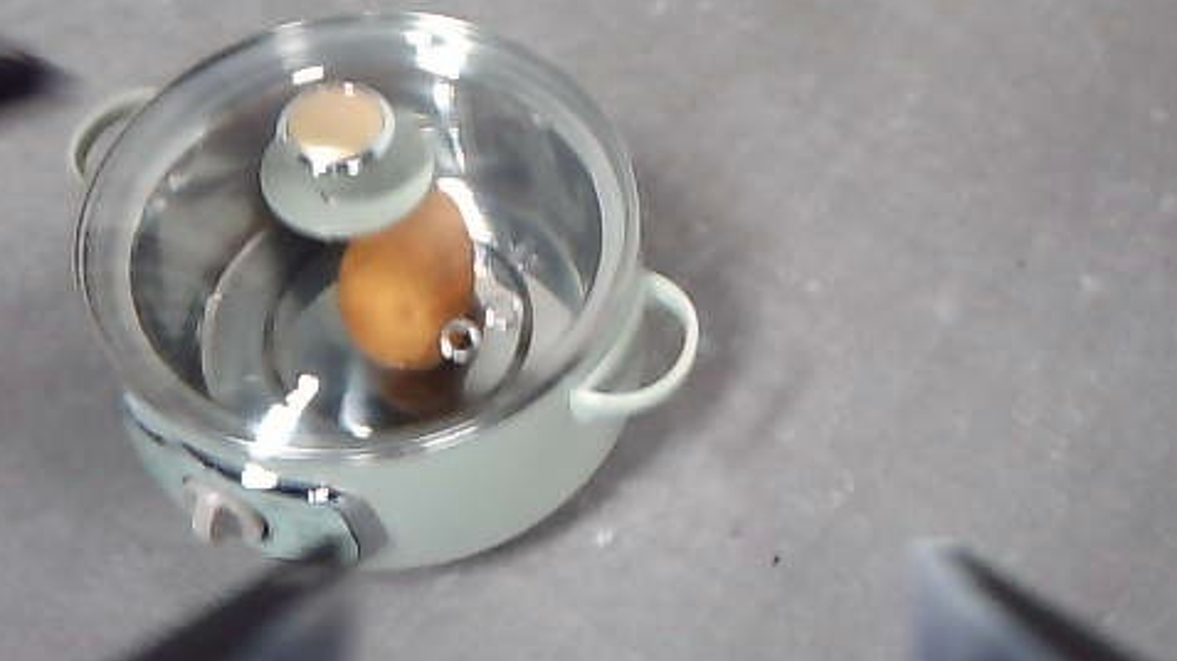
the pot at pixel <472, 501> how wide
[cm]

23.3

Can you estimate how wide the lid at pixel <546, 178> actually is? [cm]

23.5

What's the z-distance of the orange-brown potato at pixel <408, 287> from the camera? [cm]

50.2

